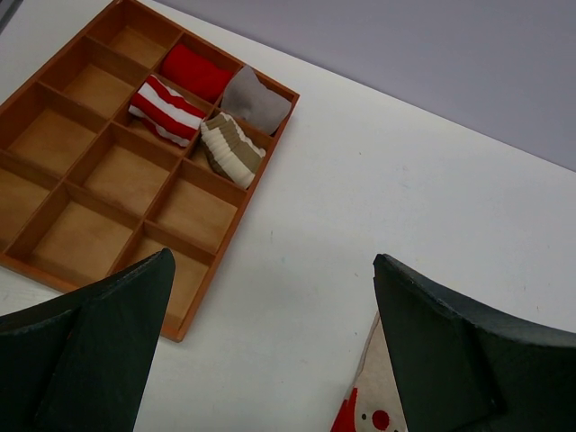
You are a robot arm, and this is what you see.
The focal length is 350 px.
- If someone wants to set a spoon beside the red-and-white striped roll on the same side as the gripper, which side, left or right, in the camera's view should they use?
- Right
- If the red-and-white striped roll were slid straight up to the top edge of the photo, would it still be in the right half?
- No
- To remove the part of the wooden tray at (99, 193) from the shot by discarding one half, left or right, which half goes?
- Left
